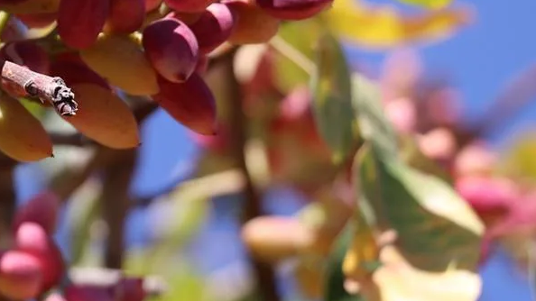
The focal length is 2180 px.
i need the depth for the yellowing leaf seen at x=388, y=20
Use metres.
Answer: It's about 0.689 metres away.
